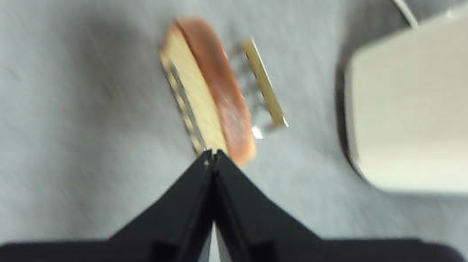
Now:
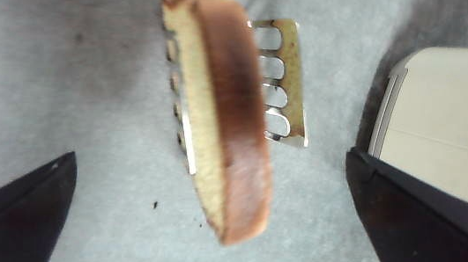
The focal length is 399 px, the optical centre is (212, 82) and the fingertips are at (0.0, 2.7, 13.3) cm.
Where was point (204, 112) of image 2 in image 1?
[198, 84]
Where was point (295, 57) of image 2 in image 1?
[260, 65]
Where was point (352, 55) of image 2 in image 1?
[311, 68]
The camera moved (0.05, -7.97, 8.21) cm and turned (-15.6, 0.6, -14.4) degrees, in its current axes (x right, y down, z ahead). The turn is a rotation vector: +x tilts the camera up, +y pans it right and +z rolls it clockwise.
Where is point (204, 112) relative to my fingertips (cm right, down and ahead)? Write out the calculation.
Same point in image 1: (198, 84)
Lens distortion: small
Corrected for the turn = (198, 84) rotated by (15.6, -0.6, 14.4) degrees = (207, -30)
Disparity in y = -30 − 112 = -142 px
Pixels from centre = -30 − 82 = -112 px
Depth = (focal length × move down − pixels from centre × move ahead) / disparity = (399 × (-7.97) − (-112) × 8.21) / (-142) = (-3180.03 − (-919.52)) / (-142) = -2260.51 / (-142) = 15.9 cm
Right of the camera = (x − centre x) × depth / focal length = (204 − 212) × 15.9 / 399 = -0.3 cm
Down from the camera = (y − centre y) × depth / focal length = (112 − 82) × 15.9 / 399 = 1.2 cm
From the fingertips = (right, down, depth) − fingertips = (-0.3, 1.2, 15.9) − (0.0, 2.7, 13.3) = (-0.3, -1.5, 2.6) cm
Between the fingers? no
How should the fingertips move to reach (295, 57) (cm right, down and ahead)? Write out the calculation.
Same point in image 1: (260, 65)
Lens distortion: small
Corrected for the turn = (260, 65) rotated by (15.6, -0.6, 14.4) degrees = (275, -34)
Disparity in y = -34 − 57 = -91 px
Pixels from centre = -34 − 82 = -116 px
Depth = (focal length × move down − pixels from centre × move ahead) / disparity = (399 × (-7.97) − (-116) × 8.21) / (-91) = (-3180.03 − (-952.36)) / (-91) = -2227.67 / (-91) = 24.5 cm
Right of the camera = (x − centre x) × depth / focal length = (295 − 212) × 24.5 / 399 = 5.1 cm
Down from the camera = (y − centre y) × depth / focal length = (57 − 82) × 24.5 / 399 = -1.5 cm
From the fingertips = (right, down, depth) − fingertips = (5.1, -1.5, 24.5) − (0.0, 2.7, 13.3) = (5.1, -4.2, 11.2) cm
Between the fingers? no
